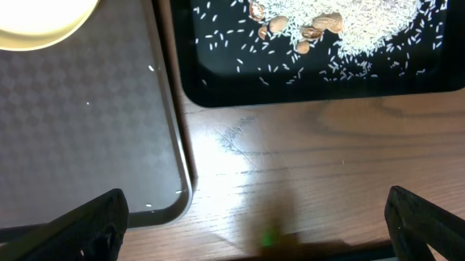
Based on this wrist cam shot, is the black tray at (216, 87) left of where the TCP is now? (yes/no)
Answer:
yes
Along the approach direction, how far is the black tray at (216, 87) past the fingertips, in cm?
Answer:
about 18.9 centimeters
